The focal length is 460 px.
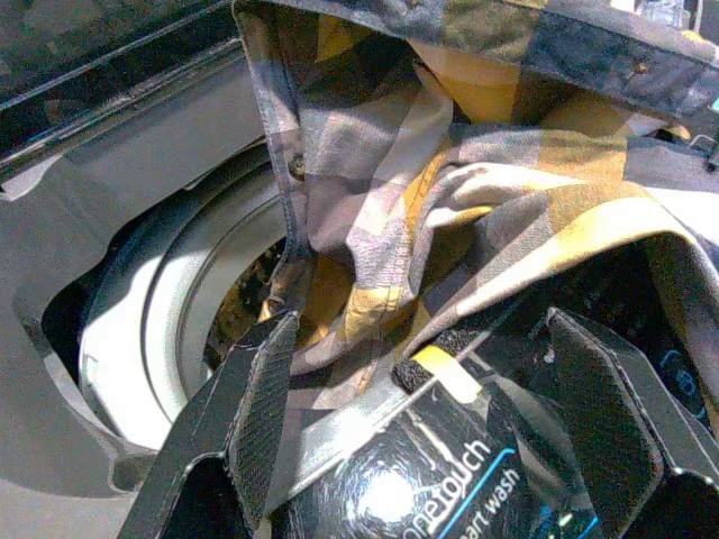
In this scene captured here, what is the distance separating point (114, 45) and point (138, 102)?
3.5 centimetres

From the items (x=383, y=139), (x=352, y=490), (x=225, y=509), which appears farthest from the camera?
(x=383, y=139)

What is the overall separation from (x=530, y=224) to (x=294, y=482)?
9.4cm

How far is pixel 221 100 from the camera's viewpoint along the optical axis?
324mm

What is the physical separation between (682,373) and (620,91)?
0.280 ft

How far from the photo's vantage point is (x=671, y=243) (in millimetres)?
112

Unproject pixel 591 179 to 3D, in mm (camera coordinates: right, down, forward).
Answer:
(74, -29, 148)

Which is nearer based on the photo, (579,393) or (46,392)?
(579,393)

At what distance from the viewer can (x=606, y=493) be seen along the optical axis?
81 millimetres

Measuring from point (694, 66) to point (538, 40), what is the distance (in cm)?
5.0

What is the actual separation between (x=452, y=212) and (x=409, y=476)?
0.282 ft

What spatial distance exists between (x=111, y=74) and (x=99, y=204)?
8.1cm

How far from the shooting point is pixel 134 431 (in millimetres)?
279

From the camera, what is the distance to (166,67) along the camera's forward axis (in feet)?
0.993

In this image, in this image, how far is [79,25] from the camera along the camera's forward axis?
269 mm

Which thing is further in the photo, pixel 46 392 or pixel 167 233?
pixel 167 233

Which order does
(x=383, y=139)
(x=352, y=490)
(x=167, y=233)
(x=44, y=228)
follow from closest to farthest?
(x=352, y=490) → (x=383, y=139) → (x=44, y=228) → (x=167, y=233)

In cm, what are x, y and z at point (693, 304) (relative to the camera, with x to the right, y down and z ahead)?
(8.2, 0.9, 11.3)

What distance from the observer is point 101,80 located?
0.282 m

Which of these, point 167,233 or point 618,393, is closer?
point 618,393

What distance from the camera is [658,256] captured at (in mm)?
118

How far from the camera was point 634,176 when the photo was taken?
14.6cm

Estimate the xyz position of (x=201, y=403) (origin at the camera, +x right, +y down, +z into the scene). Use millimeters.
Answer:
(-27, 23, 77)
